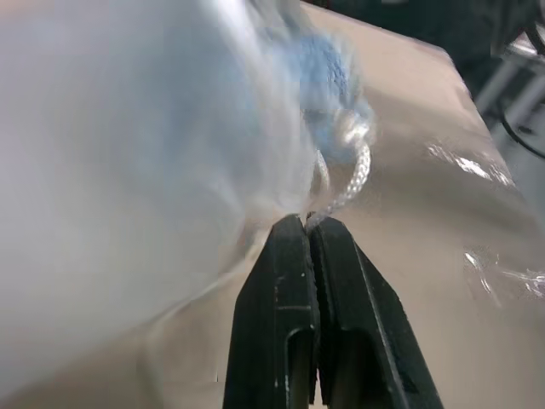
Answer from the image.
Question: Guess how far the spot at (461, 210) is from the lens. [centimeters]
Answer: 21 centimeters from the camera.

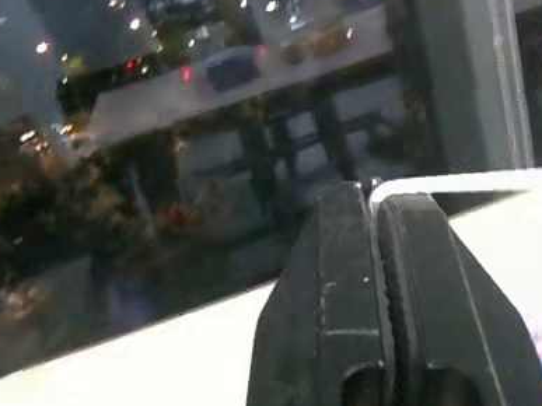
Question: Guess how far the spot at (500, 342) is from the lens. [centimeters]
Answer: 6 centimeters from the camera.

